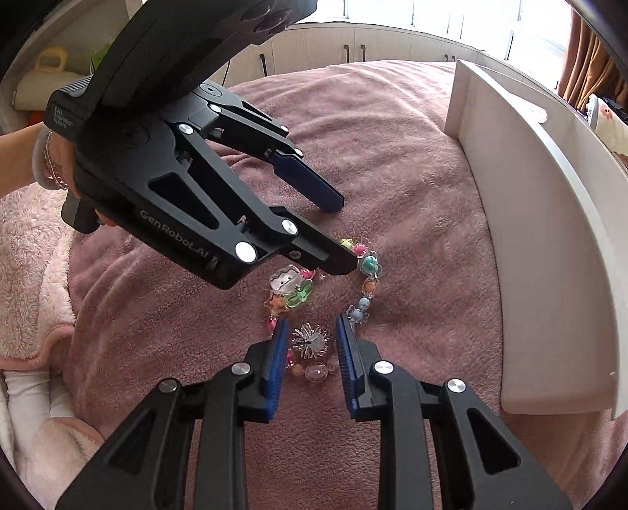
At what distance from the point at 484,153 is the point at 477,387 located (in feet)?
0.592

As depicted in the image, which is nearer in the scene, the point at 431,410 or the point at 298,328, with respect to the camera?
the point at 431,410

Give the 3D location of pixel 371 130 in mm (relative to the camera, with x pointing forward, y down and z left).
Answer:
(213, -131, -57)

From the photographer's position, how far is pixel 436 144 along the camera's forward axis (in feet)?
0.659

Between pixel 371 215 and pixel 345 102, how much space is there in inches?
7.12

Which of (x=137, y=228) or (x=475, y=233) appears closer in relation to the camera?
(x=137, y=228)

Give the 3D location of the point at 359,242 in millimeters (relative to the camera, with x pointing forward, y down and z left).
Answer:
(151, -12, -29)

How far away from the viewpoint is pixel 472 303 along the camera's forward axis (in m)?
0.126

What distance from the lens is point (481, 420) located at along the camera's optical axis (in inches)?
1.89

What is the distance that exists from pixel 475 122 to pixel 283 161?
18.6 centimetres

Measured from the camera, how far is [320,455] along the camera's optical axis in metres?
0.091

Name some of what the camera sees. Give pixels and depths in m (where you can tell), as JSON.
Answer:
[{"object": "bracelet", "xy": [362, 270]}, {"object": "tray", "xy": [550, 235]}, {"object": "blanket", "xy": [412, 156], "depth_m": 0.191}]

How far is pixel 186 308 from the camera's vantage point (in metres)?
0.136

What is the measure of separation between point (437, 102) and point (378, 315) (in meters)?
0.307

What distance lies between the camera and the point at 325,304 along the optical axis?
134mm

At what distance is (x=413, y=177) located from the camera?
17.6cm

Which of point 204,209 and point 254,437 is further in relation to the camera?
point 254,437

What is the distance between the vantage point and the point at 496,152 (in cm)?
12.9
